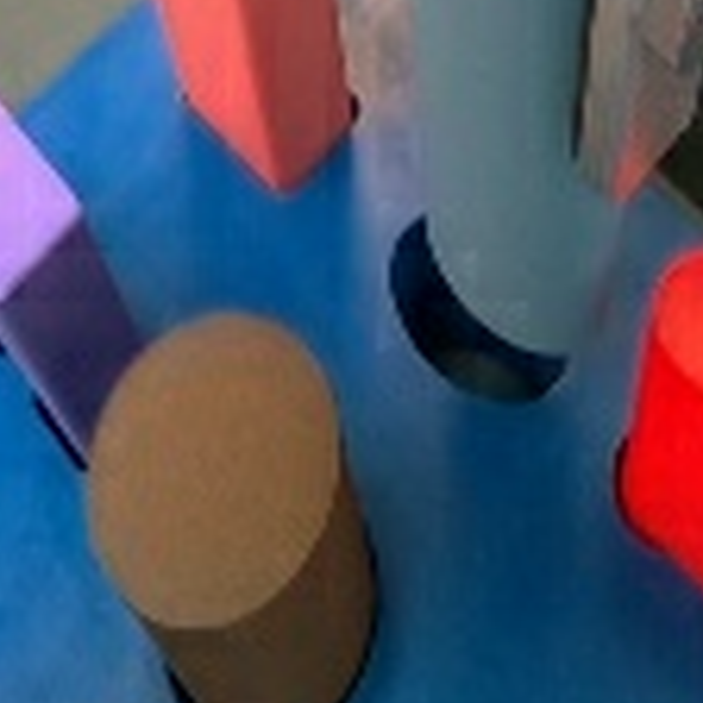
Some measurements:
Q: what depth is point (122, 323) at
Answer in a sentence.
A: It's about 204 mm away.
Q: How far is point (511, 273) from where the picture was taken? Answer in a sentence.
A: It's about 162 mm away.
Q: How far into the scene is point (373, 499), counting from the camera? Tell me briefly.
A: Somewhere near 209 mm.
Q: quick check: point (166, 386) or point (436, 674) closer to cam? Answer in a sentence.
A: I'd say point (166, 386).
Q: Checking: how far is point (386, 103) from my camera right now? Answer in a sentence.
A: I'd estimate 246 mm.
